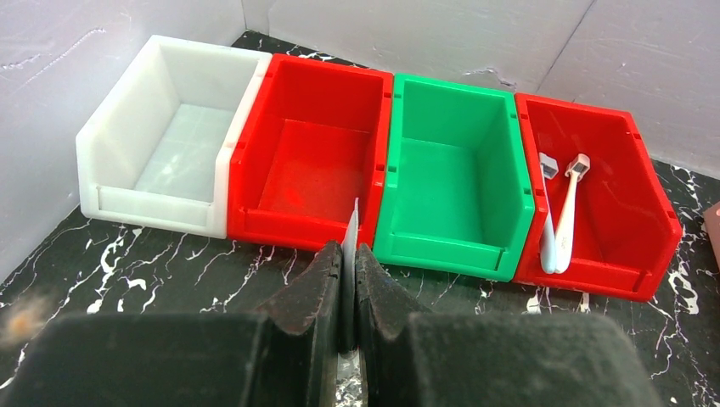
Depth reading at the spot at pixel [26, 159]? A rough figure will do.
0.29 m
Estimate the distance from the camera to the spot at pixel [261, 276]. A rough figure will do.
0.32 m
Depth of the spot at pixel [154, 175] from the viewer? A rough figure will do.
0.36 m
nearer the camera? the spot at pixel [386, 200] or the spot at pixel [621, 23]
the spot at pixel [386, 200]
Quick check: how far is the spot at pixel [154, 175] from the spot at pixel [621, 23]? A rough figure will do.
0.49 m
how far between the spot at pixel [343, 183] and the spot at pixel [44, 79]
A rough figure will do.
0.26 m
If I'm looking through this camera, how far away is the spot at pixel [44, 79]? A rough figure will do.
0.28 m
how far away is the spot at pixel [343, 183] from the camera in this shot
A rough figure will do.
0.37 m
